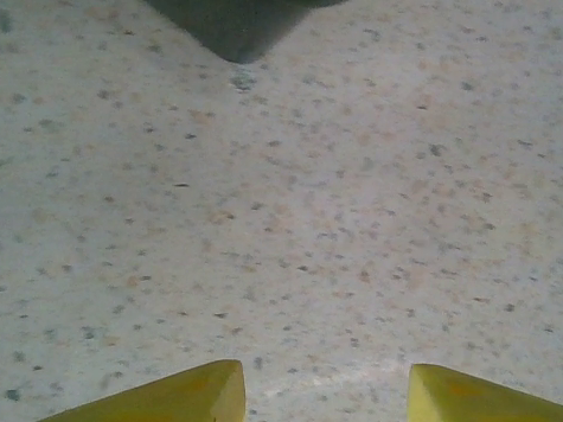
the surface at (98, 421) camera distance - 69 millimeters.
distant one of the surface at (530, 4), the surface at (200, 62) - The surface at (530, 4).
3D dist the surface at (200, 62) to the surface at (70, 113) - 40 millimeters.
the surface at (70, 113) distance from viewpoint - 135 millimeters.
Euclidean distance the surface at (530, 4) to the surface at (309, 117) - 97 millimeters.
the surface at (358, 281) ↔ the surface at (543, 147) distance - 92 millimeters.
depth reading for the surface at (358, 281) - 163 millimeters.
